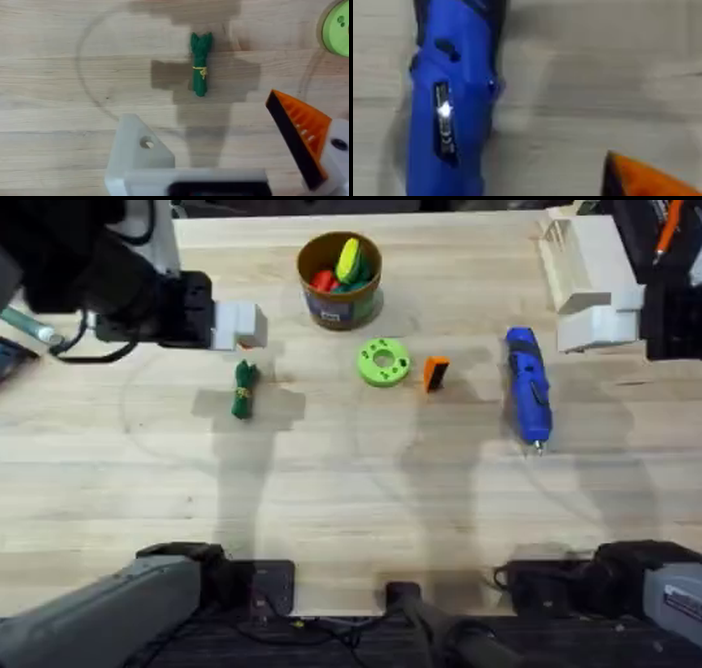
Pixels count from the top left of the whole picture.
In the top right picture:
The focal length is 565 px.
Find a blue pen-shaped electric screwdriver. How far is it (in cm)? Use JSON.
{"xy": [452, 73], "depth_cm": 32.8}
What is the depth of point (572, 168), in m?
0.375
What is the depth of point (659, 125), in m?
0.369
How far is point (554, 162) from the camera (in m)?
0.374
